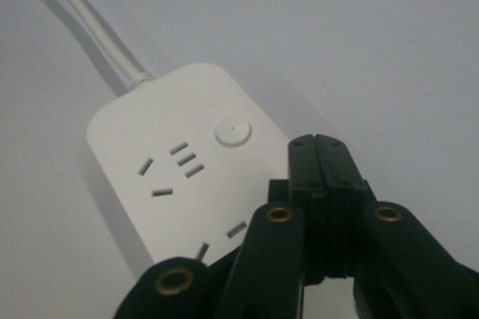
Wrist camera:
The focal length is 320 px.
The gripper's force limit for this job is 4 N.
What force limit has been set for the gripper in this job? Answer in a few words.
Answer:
4 N
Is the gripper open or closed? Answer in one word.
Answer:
Closed
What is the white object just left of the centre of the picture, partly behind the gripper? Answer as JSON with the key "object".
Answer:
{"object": "power strip"}
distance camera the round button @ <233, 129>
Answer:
approximately 5 inches
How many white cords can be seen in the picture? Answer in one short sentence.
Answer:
There is one white cord.
